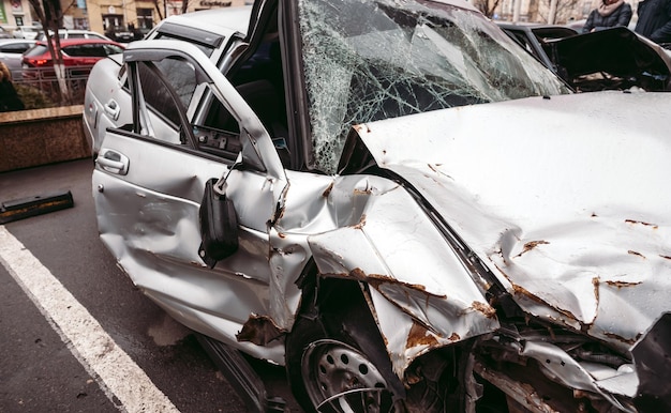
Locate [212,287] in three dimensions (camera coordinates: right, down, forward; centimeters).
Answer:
(-56, 37, 225)

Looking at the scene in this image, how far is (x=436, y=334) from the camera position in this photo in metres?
1.35

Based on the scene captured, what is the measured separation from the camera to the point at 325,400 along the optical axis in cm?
189

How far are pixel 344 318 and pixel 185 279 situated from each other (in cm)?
99

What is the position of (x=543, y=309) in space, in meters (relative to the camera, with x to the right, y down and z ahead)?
(0.54, 0.27, 1.28)

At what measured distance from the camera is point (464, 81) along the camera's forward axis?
2.35m

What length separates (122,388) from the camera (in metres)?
2.42

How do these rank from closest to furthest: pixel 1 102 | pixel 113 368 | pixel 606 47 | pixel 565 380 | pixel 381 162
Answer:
pixel 565 380, pixel 381 162, pixel 113 368, pixel 606 47, pixel 1 102

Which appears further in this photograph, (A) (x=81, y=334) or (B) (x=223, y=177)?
(A) (x=81, y=334)

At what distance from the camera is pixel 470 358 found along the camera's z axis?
55.7 inches

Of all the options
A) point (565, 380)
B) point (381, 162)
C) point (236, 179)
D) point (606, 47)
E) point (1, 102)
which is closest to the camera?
point (565, 380)

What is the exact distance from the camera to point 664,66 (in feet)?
10.7

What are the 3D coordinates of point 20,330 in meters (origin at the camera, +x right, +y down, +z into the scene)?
(-1.85, 0.73, 2.91)

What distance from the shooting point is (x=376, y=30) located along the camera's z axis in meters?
2.36

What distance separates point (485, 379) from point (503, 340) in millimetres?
198

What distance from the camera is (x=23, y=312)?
3082 millimetres

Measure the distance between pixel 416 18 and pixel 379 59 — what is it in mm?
466

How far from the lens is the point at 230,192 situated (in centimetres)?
201

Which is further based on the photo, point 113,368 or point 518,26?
point 518,26

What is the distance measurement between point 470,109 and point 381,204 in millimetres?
710

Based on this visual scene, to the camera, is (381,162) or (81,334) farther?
(81,334)

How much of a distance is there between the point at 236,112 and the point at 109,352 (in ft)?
5.35

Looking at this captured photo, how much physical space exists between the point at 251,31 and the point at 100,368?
1891 millimetres
